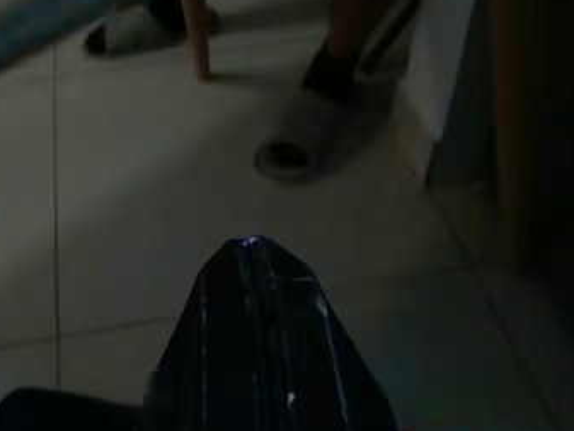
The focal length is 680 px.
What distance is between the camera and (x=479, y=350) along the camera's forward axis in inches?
37.64

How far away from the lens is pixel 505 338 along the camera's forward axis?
0.968 meters

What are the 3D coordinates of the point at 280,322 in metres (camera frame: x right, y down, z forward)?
(-0.001, 0.013, 0.081)

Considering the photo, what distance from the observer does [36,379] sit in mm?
881

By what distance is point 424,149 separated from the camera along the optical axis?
1101 millimetres

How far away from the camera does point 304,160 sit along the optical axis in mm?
1167

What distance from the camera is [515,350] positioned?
96.1 cm

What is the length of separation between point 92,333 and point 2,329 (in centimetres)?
13.1

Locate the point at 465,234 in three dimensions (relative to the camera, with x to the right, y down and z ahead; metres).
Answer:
(0.264, 0.027, 1.068)

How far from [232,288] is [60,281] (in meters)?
0.956

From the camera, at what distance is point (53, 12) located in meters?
0.147

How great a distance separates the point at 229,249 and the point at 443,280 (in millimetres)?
947

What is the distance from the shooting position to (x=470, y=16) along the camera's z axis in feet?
2.953

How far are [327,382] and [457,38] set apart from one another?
932 mm

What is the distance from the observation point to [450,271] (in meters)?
1.027

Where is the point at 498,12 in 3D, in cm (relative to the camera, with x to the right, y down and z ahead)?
(20.3, -19.8, 68.2)
